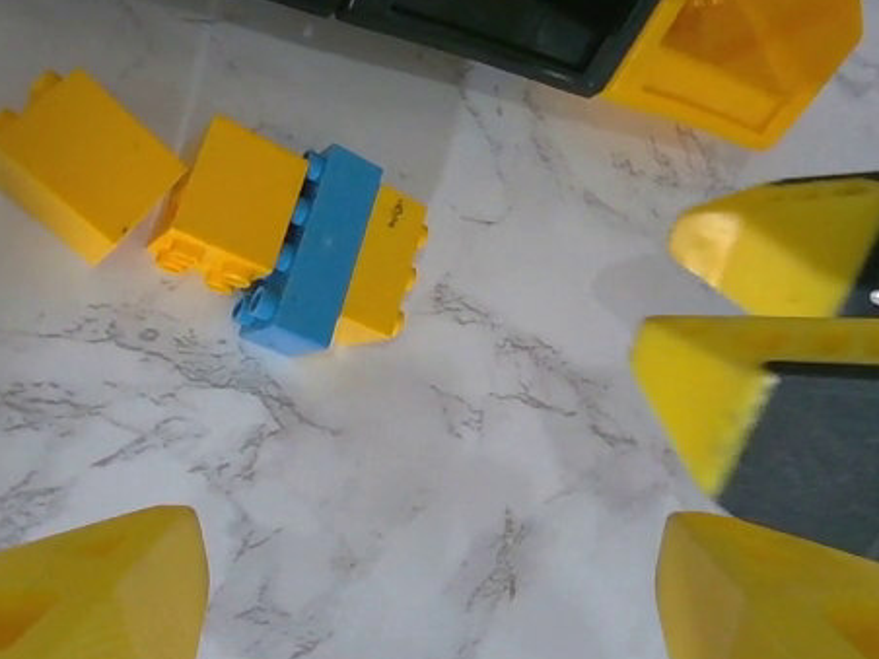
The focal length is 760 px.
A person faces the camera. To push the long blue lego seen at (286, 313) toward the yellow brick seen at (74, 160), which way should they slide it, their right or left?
Right.
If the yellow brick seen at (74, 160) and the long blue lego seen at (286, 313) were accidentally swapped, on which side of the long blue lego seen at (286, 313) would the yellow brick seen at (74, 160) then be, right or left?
Right.
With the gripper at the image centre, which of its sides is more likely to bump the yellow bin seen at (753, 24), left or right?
Right.
